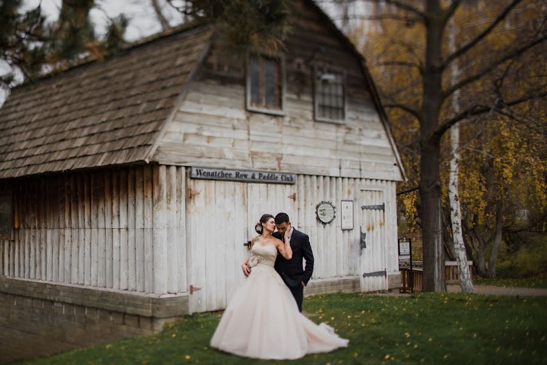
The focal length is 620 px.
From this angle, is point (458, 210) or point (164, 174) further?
point (458, 210)

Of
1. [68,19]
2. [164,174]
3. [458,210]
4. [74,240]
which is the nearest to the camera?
[68,19]

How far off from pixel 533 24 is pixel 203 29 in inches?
323

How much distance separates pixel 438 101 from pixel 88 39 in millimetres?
9544

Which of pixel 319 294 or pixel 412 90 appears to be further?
pixel 412 90

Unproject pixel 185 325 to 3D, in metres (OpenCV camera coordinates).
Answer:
(-1.49, 2.41, 10.48)

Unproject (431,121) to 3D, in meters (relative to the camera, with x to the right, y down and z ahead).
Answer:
(3.93, -1.52, 15.53)

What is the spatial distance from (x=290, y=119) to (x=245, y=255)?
310cm

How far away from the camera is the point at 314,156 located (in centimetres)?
1370

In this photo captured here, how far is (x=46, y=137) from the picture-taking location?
13.7m

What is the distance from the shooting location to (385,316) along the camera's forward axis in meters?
10.8

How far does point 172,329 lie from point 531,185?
12824mm

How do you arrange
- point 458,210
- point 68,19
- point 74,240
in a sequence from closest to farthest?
point 68,19 → point 74,240 → point 458,210

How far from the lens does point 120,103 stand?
40.7ft

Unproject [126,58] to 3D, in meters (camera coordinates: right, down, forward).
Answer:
(-3.25, -2.74, 13.80)

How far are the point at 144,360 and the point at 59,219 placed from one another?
603 cm

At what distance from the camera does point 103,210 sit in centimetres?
1229

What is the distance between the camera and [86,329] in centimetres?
1227

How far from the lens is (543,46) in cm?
1558

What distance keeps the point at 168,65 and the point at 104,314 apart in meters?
4.94

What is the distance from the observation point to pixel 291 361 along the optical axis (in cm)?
793

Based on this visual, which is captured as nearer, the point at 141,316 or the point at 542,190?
the point at 141,316

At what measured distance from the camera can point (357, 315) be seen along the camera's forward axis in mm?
10867
